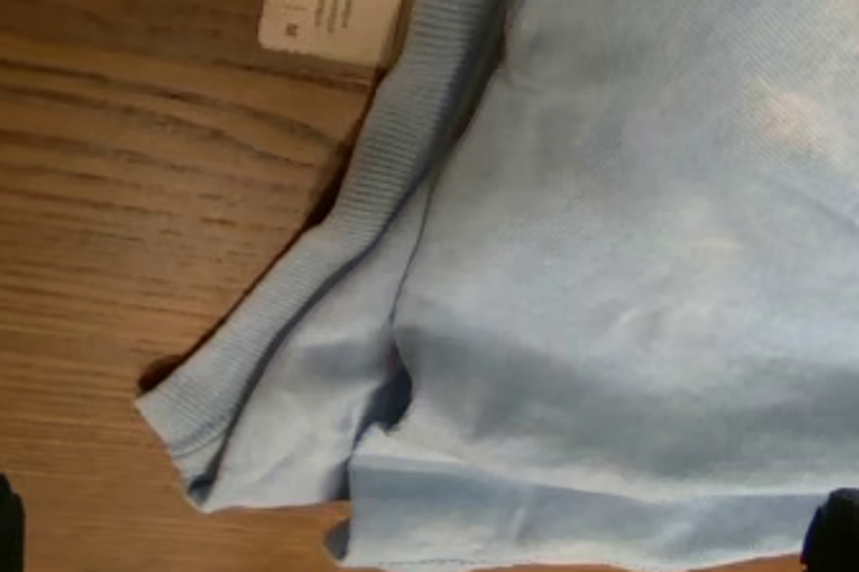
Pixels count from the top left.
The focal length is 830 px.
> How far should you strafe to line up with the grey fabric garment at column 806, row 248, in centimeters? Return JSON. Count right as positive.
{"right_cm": 8.6}
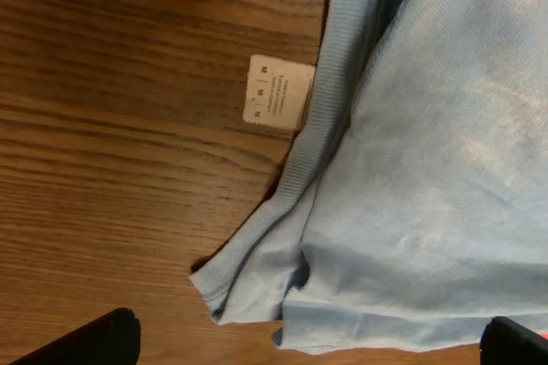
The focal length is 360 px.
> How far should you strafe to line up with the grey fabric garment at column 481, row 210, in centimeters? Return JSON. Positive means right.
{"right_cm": 8.6}
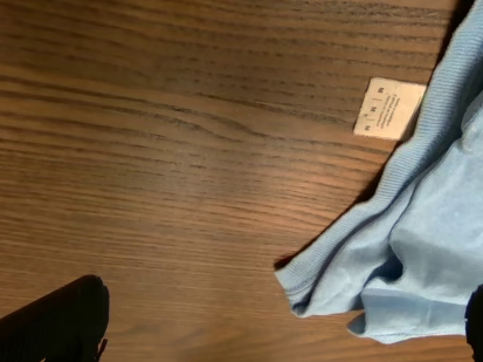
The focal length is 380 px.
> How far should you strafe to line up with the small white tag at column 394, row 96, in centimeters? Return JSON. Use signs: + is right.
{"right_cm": 4.3}
